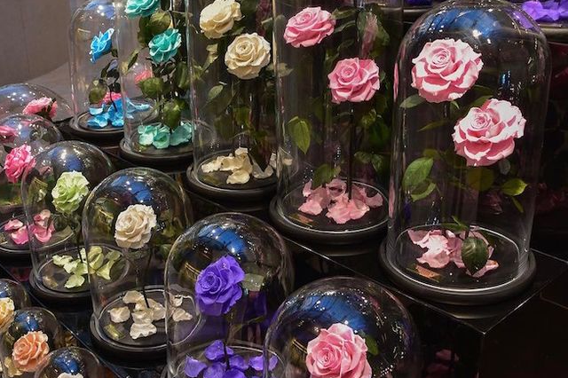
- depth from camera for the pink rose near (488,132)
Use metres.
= 1.121
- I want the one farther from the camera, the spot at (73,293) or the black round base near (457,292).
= spot at (73,293)
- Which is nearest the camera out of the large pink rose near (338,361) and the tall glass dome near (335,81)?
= large pink rose
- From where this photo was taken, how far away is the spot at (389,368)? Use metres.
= 1.134
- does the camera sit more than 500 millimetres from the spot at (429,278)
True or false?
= True.
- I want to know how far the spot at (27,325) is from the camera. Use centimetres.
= 147.2
